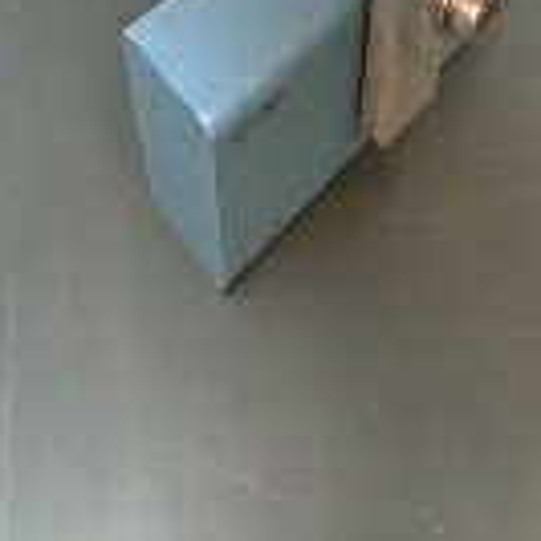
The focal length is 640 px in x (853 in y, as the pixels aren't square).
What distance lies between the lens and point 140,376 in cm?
13.0

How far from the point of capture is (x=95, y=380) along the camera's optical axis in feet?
0.424

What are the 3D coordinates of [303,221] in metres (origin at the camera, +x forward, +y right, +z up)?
(0.144, 0.008, 0.008)

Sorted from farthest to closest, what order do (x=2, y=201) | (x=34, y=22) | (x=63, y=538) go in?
(x=34, y=22) > (x=2, y=201) > (x=63, y=538)

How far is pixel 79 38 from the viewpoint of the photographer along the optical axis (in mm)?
167

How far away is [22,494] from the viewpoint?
121 millimetres

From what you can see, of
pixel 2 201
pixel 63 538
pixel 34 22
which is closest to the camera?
pixel 63 538

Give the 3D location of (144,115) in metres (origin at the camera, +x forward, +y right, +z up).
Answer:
(0.134, -0.026, 0.025)

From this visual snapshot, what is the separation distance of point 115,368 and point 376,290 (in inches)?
2.16

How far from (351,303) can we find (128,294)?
0.155ft

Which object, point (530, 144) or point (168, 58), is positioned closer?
point (168, 58)

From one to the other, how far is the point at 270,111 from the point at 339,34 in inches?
0.76

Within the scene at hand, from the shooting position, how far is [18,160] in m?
0.151

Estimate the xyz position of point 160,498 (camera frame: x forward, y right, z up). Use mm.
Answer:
(120, -20, -31)

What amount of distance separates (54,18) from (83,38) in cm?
1.0

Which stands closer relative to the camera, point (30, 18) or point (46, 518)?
point (46, 518)

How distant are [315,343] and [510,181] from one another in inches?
2.27

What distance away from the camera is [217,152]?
0.383ft

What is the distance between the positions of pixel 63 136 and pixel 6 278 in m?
0.030

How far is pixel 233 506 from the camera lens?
0.120 metres

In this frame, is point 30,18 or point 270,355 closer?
point 270,355

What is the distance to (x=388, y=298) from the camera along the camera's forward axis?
136 mm

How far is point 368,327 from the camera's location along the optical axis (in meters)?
0.134
